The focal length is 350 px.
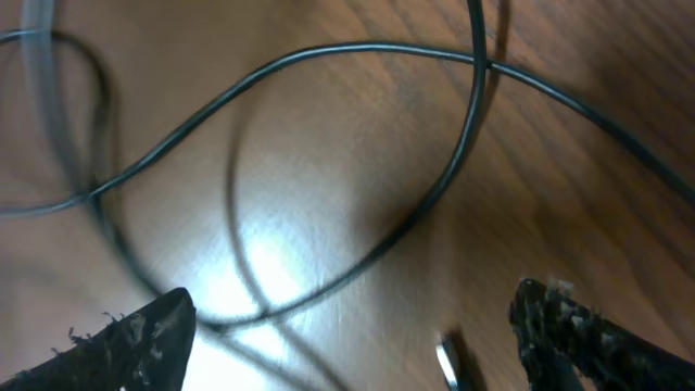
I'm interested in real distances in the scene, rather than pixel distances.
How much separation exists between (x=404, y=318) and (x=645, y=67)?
0.480ft

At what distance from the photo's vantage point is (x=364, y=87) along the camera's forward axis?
162mm

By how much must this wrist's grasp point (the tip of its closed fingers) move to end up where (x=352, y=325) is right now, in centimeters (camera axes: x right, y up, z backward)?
(0.4, -2.6, -6.8)

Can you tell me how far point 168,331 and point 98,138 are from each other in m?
0.143

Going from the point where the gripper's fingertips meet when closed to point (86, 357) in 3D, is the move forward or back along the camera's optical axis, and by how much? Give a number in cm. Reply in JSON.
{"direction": "back", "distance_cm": 2.9}

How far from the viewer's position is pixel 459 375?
15.4 cm

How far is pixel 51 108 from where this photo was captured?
190 millimetres

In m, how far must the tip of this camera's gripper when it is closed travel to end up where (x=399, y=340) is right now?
0.076

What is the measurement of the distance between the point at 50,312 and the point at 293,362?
0.452 ft

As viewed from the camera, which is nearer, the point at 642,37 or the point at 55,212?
the point at 642,37

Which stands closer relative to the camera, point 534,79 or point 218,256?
point 534,79

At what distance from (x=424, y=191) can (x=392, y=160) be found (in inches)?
0.79

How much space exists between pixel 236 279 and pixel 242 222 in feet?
0.093

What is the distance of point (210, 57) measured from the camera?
0.573 ft

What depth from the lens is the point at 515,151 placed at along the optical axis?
152mm

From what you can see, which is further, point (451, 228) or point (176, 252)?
point (176, 252)

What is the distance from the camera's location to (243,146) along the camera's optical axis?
17.2cm

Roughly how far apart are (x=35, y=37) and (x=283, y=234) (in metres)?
0.177

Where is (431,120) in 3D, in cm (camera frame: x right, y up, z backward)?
(3.9, 3.3, -15.7)

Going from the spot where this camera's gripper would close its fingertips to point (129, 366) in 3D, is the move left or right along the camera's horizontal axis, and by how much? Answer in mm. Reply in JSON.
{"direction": "left", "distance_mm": 48}

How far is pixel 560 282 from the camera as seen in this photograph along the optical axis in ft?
0.487

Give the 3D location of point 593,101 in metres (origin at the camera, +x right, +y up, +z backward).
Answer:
(0.105, 0.039, -0.147)

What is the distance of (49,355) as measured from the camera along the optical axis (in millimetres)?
189

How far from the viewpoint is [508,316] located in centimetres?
15.2

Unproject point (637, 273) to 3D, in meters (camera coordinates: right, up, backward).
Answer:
(0.121, -0.033, -0.144)
